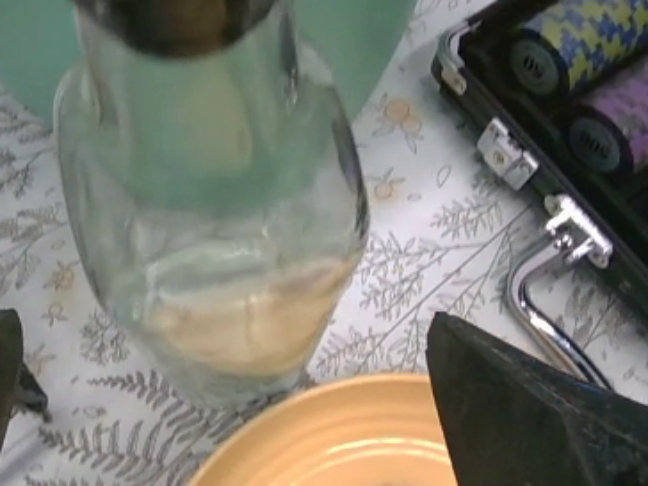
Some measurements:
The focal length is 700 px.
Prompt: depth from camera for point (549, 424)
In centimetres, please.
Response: 9.9 centimetres

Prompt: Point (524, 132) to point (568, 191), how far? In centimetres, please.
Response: 3.0 centimetres

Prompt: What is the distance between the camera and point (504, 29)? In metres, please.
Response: 0.325 metres

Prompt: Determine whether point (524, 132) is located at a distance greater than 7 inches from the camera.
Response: yes

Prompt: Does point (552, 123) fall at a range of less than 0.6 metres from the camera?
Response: yes

